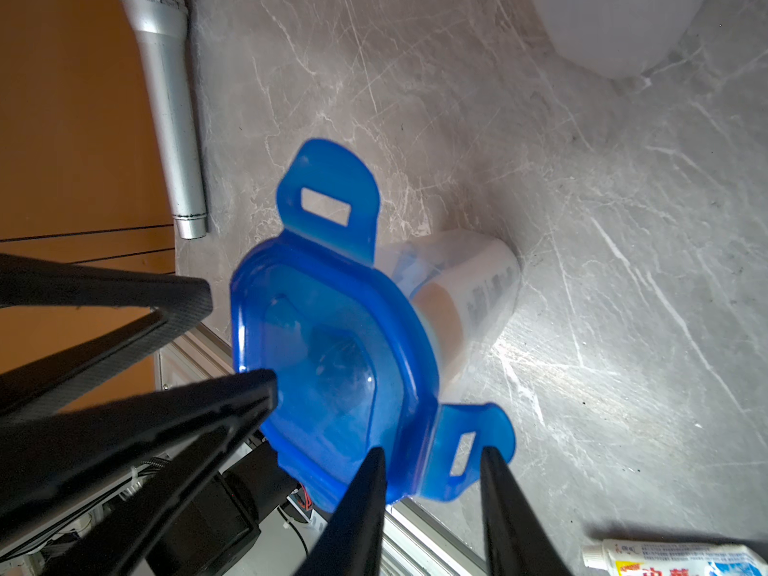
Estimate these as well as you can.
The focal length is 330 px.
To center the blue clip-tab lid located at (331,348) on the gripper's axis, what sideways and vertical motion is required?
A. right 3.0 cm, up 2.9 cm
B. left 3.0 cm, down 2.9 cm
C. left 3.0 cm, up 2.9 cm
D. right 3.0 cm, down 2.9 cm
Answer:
C
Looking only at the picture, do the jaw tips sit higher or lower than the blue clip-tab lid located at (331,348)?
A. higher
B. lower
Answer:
B
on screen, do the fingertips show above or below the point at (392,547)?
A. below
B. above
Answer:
B
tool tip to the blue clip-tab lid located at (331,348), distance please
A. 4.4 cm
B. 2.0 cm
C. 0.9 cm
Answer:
A
